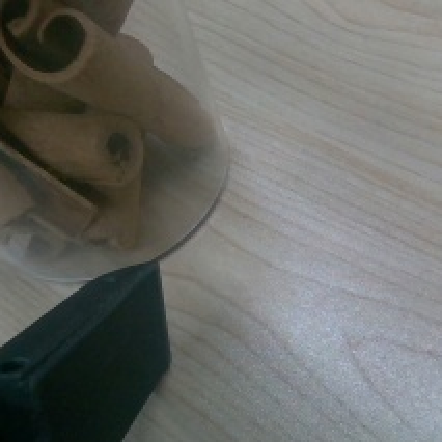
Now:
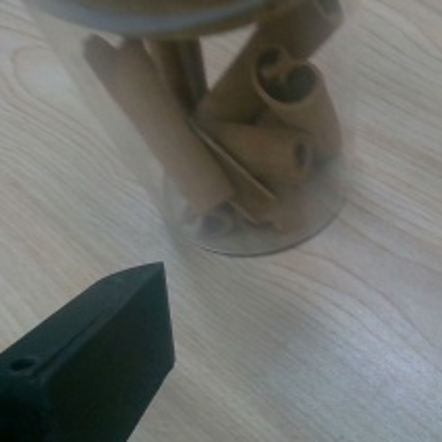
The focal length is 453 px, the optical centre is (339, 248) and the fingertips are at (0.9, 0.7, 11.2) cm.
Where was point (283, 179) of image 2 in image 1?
[103, 180]
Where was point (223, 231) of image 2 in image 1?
[55, 253]
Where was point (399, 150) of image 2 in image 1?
[288, 137]
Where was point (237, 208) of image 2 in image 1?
[42, 223]
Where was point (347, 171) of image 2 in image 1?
[221, 165]
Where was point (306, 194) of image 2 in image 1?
[168, 197]
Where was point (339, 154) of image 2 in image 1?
[208, 145]
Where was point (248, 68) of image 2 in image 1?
out of view
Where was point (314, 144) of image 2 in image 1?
[146, 132]
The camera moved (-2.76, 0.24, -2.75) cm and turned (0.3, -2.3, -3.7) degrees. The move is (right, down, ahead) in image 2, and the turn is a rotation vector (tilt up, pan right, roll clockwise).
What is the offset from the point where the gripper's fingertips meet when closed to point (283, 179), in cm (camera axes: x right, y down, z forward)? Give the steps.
Match in image 1: (103, 180)
Lens distortion: small
Without the rotation = (103, 180) rotated by (-0.3, 2.3, 3.7) degrees = (130, 170)
Parallax in x = 130 - 283 = -153 px
Pixels from centre = 130 - 339 = -209 px
Depth = (focal length × move right - pixels from centre × move ahead) / parallax = (453 × (-2.76) - (-209) × (-2.75)) / (-153) = (-1250.28 - 574.75) / (-153) = -1825.03 / (-153) = 11.9 cm
Right of the camera = (x - centre x) × depth / focal length = (283 - 339) × 11.9 / 453 = -1.5 cm
Down from the camera = (y - centre y) × depth / focal length = (179 - 248) × 11.9 / 453 = -1.8 cm
Offset = (right, down, depth) - fingertips = (-1.5, -1.8, 11.9) - (0.9, 0.7, 11.2) = (-2.4, -2.5, 0.7) cm
Between the fingers? no
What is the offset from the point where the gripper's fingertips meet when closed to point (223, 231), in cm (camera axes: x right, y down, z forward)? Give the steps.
Match in image 1: (55, 253)
Lens distortion: small
Without the rotation = (55, 253) rotated by (-0.3, 2.3, 3.7) degrees = (80, 238)
Parallax in x = 80 - 223 = -143 px
Pixels from centre = 80 - 339 = -259 px
Depth = (focal length × move right - pixels from centre × move ahead) / parallax = (453 × (-2.76) - (-259) × (-2.75)) / (-143) = (-1250.28 - 712.25) / (-143) = -1962.53 / (-143) = 13.7 cm
Right of the camera = (x - centre x) × depth / focal length = (223 - 339) × 13.7 / 453 = -3.5 cm
Down from the camera = (y - centre y) × depth / focal length = (231 - 248) × 13.7 / 453 = -0.5 cm
Offset = (right, down, depth) - fingertips = (-3.5, -0.5, 13.7) - (0.9, 0.7, 11.2) = (-4.4, -1.2, 2.5) cm
Between the fingers? no
